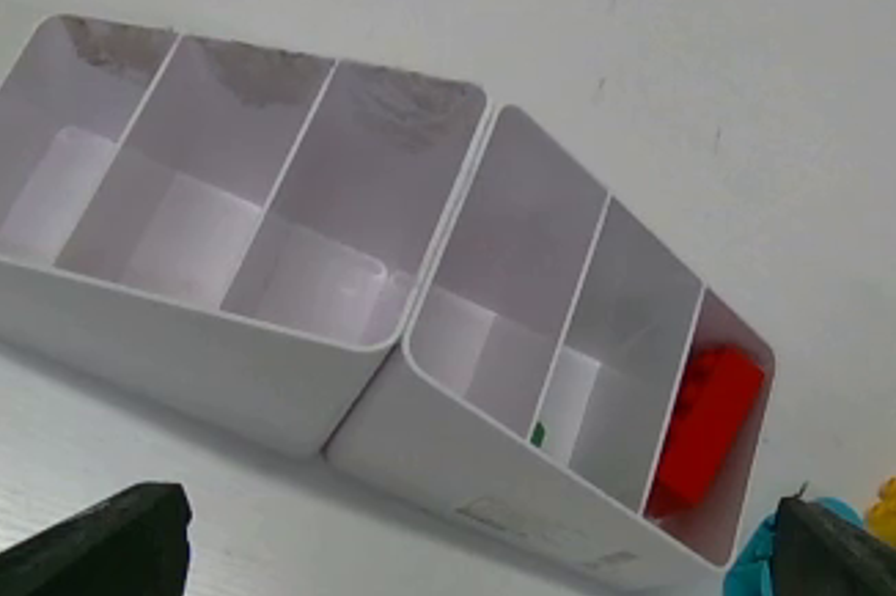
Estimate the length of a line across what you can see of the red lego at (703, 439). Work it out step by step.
True size ≈ 6.9 cm
Edges: (679, 512), (735, 345)
Size in the image = sqrt((735 - 679)^2 + (512 - 345)^2) = 176 px
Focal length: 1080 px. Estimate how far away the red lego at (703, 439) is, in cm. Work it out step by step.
Depth = focal length * true size / size in the image = 1080 * 6.9 / 176 = 42.3 cm
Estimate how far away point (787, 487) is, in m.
0.482
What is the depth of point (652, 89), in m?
0.520
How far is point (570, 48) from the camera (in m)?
0.510
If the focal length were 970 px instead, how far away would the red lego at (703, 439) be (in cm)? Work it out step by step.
Depth = focal length * true size / size in the image = 970 * 6.9 / 176 = 38.0 cm
